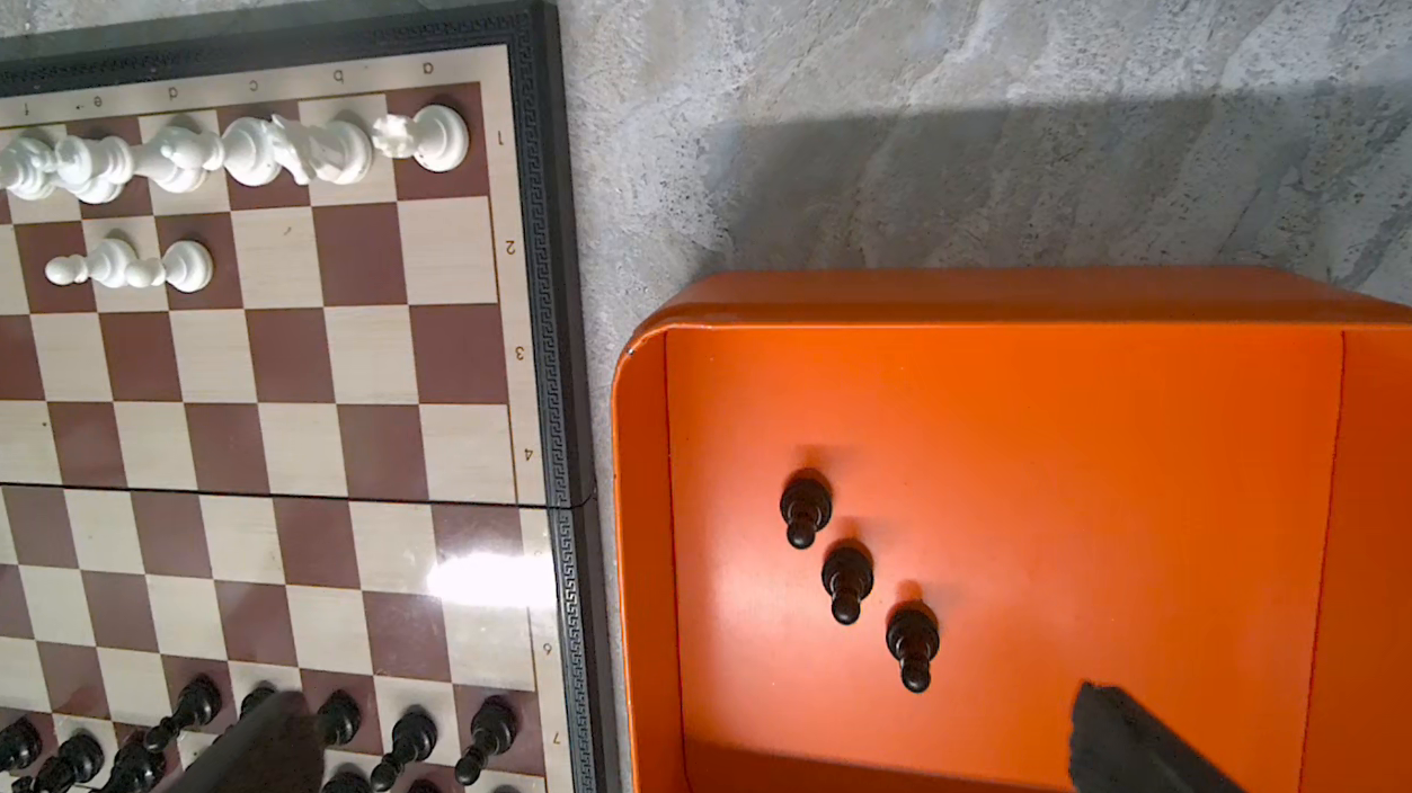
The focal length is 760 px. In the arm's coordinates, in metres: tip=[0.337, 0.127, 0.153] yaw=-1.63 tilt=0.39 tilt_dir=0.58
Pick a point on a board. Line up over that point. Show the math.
Board: pixel (266, 480)
Where the gripper would land: (792, 398)
Offset right in the picture: about -0.182 m
Offset up in the picture: about -0.037 m
Picture right, in the arm's axes = (cos(yaw), sin(yaw)) = (cos(-1.63), sin(-1.63)) = (-0.059, -0.998)
Picture up, in the arm's axes = (-sin(yaw), cos(yaw)) = (0.998, -0.059)
Move = offset right * picture right + offset up * picture up = -0.182 * (-0.059, -0.998) + (-0.037) * (0.998, -0.059) = (-0.026, 0.184) m
New position = tip + move = (0.337, 0.127) + (-0.026, 0.184) = (0.311, 0.311) m
Length of the move = sqrt((-0.026)^2 + 0.184^2) = 0.186 m
Already lined up (within 0.02 m)? 0.186 >= 0.02, so no
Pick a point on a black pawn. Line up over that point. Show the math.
Black pawn: pixel (18, 742)
Where the gripper would land: (792, 398)
Offset right in the picture: about -0.311 m
Offset up in the picture: about -0.153 m
Picture right, in the arm's axes = (cos(yaw), sin(yaw)) = (cos(-1.63), sin(-1.63)) = (-0.059, -0.998)
Picture up, in the arm's axes = (-sin(yaw), cos(yaw)) = (0.998, -0.059)
Move = offset right * picture right + offset up * picture up = -0.311 * (-0.059, -0.998) + (-0.153) * (0.998, -0.059) = (-0.134, 0.319) m
New position = tip + move = (0.337, 0.127) + (-0.134, 0.319) = (0.203, 0.446) m
Length of the move = sqrt((-0.134)^2 + 0.319^2) = 0.346 m
Already lined up (within 0.02 m)? 0.346 >= 0.02, so no
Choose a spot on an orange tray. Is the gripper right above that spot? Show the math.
Orange tray: pixel (1168, 474)
Where the gripper would land: (792, 398)
Offset right in the picture: about 0.104 m
Offset up in the picture: about -0.014 m
Picture right, in the arm's axes = (cos(yaw), sin(yaw)) = (cos(-1.63), sin(-1.63)) = (-0.059, -0.998)
Picture up, in the arm's axes = (-sin(yaw), cos(yaw)) = (0.998, -0.059)
Move = offset right * picture right + offset up * picture up = 0.104 * (-0.059, -0.998) + (-0.014) * (0.998, -0.059) = (-0.020, -0.103) m
New position = tip + move = (0.337, 0.127) + (-0.020, -0.103) = (0.317, 0.024) m
Length of the move = sqrt((-0.020)^2 + (-0.103)^2) = 0.105 m
Lined up (within 0.02 m)? 0.105 >= 0.02, so no
